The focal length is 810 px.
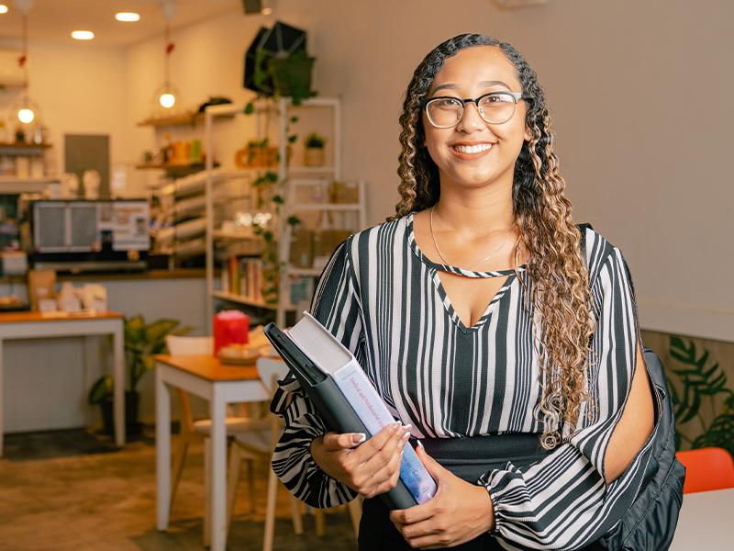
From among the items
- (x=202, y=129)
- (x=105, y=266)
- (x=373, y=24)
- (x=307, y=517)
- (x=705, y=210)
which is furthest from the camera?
(x=202, y=129)

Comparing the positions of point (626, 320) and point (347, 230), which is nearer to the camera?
point (626, 320)

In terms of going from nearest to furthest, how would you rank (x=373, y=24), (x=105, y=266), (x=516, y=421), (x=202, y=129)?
(x=516, y=421) → (x=373, y=24) → (x=105, y=266) → (x=202, y=129)

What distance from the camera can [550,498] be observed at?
1.18m

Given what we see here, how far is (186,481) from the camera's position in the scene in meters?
4.76

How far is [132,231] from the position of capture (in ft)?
20.7

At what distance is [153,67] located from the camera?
8.77 m

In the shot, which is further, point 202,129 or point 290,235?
point 202,129

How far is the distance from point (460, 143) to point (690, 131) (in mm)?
2106

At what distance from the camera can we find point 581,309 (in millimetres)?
1212

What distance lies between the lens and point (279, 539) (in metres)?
3.90

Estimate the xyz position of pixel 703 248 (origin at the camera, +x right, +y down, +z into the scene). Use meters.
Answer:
(1.24, -0.10, 2.99)

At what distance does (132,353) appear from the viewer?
591cm

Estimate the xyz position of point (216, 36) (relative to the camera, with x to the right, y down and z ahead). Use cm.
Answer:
(-135, -214, 728)

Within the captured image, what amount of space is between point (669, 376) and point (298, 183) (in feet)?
9.80

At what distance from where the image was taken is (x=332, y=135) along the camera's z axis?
226 inches

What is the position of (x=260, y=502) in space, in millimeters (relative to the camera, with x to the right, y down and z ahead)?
(-583, 1238, 4441)

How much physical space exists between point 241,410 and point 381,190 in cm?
159

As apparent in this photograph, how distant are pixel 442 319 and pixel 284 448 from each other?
0.36 meters

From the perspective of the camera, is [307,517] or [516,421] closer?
[516,421]

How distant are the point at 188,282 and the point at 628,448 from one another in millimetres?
5580

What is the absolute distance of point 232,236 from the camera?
19.9 ft

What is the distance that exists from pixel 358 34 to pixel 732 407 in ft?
11.3
